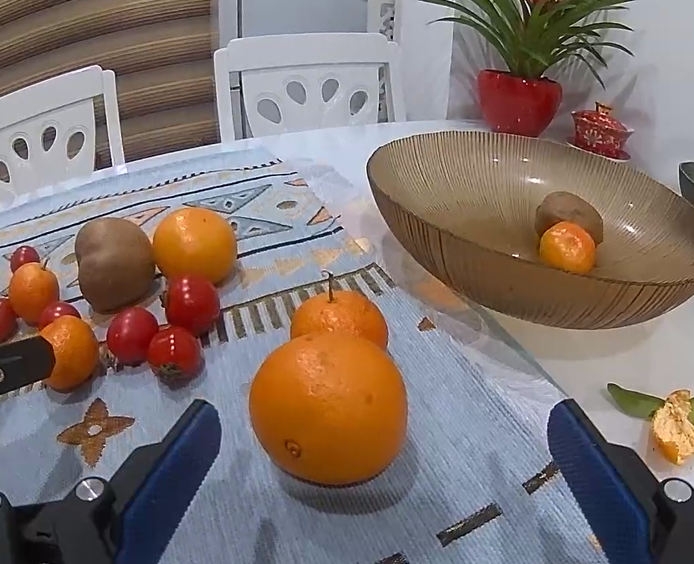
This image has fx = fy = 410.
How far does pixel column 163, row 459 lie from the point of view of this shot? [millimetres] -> approx. 78 millimetres
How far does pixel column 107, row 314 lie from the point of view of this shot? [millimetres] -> approx. 241 millimetres
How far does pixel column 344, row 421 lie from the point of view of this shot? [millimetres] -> approx. 123 millimetres
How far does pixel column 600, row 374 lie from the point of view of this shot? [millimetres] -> approx. 207 millimetres
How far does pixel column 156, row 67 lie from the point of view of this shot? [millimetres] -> approx. 1479 millimetres
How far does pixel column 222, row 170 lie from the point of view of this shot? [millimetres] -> approx. 445 millimetres
